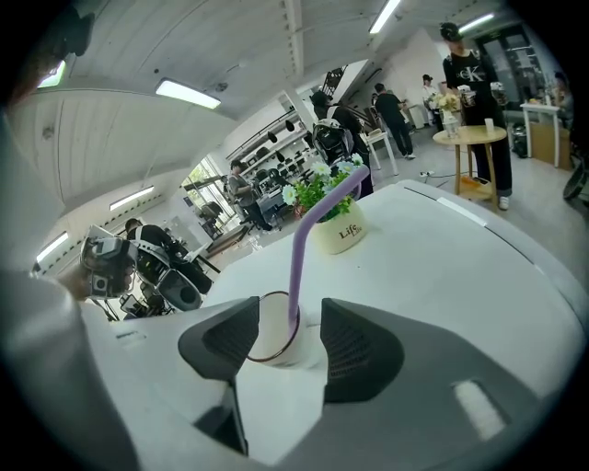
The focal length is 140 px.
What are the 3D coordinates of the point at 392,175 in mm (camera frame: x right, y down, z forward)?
(1740, -1002, 2023)

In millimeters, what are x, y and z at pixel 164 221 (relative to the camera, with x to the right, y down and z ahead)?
(-4432, -400, 3822)

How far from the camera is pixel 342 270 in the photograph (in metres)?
0.249

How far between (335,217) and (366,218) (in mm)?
126

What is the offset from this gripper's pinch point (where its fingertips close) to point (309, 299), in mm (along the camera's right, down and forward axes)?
(39, 69, 133)

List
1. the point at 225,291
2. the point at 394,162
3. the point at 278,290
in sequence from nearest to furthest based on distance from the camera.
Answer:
the point at 278,290, the point at 225,291, the point at 394,162

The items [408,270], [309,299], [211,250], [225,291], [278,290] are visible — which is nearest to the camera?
[408,270]

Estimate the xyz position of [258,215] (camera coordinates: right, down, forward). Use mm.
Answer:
(-726, -362, 2898)

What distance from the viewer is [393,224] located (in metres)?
0.258

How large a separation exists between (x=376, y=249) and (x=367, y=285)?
78 mm

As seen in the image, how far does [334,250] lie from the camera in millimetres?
291

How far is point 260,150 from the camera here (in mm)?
2974

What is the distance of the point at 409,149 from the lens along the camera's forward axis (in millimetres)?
2039

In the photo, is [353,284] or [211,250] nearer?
[353,284]

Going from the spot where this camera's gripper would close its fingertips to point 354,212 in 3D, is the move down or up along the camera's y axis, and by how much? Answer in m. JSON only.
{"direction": "up", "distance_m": 0.095}

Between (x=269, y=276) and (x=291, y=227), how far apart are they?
7.788 feet

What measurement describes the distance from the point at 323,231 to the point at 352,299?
140 millimetres

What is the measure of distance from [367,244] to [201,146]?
4502mm

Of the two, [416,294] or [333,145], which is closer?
[416,294]

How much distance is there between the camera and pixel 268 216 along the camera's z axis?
2940 millimetres

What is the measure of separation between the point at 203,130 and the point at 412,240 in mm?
4017

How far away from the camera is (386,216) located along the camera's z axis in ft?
0.948

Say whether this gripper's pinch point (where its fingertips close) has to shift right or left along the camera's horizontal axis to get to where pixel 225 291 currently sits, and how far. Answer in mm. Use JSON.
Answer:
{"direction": "left", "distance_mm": 223}

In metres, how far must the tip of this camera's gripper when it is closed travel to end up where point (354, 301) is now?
0.140

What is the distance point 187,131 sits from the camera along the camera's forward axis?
210.9 centimetres

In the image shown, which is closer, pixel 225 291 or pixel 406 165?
pixel 225 291

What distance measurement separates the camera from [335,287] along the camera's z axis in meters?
0.229
